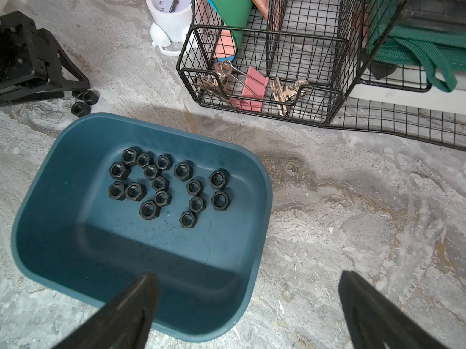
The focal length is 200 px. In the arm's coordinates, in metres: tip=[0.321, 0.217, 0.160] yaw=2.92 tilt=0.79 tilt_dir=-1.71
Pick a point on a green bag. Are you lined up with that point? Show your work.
Green bag: pixel (447, 52)
Where the gripper would land if lowered vertically: (259, 262)
Gap right in the image ≈ 0.163 m
Gap up in the image ≈ 0.160 m
Image right, in the arm's axes = (cos(yaw), sin(yaw)) = (cos(2.92), sin(2.92)) = (-0.976, 0.220)
Image up, in the arm's axes = (-sin(yaw), cos(yaw)) = (-0.220, -0.976)
Move = gap right × image right + gap up × image up = 0.163 × (-0.976, 0.220) + 0.160 × (-0.220, -0.976) = (-0.194, -0.120) m
Target = tip + move = (0.321, 0.217) + (-0.194, -0.120) = (0.127, 0.097) m
Distance to move = √((-0.194)² + (-0.120)²) = 0.228 m
Lined up (within 0.02 m)? 0.228 ≥ 0.02, so no
